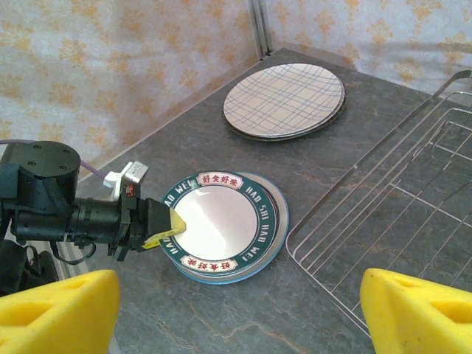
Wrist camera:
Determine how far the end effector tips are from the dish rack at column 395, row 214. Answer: around 40.6 cm
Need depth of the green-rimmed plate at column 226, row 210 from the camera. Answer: around 47.2 cm
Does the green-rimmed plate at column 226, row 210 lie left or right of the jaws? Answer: left
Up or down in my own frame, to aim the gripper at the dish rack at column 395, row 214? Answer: down
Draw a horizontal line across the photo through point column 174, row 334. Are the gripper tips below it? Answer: no
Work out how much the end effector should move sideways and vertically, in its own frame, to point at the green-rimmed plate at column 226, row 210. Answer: left 2.0 cm, down 18.7 cm
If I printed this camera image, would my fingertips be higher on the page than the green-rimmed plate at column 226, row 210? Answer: no
